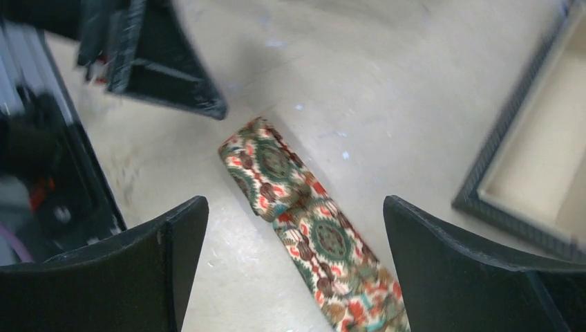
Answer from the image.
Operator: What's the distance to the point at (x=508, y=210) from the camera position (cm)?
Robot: 21.6 cm.
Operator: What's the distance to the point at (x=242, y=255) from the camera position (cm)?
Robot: 28.6 cm.
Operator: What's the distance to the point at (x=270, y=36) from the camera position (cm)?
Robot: 34.0 cm.
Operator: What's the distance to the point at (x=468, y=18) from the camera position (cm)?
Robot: 27.7 cm.
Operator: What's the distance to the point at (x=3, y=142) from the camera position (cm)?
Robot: 30.5 cm.
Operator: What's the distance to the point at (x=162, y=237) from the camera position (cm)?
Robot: 9.9 cm.
